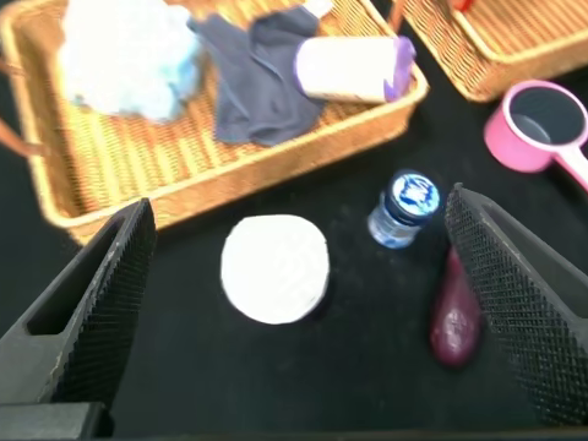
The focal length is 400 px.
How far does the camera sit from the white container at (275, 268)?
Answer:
Looks like 37.9 cm.
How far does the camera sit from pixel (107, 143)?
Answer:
Looks like 44.0 cm.
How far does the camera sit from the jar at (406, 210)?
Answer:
Looks like 34.7 cm.
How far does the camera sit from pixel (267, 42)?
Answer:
Looks like 45.4 cm.
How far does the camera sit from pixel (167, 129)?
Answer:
Looks like 45.1 cm.
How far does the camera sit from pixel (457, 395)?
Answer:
Looks like 36.4 cm.
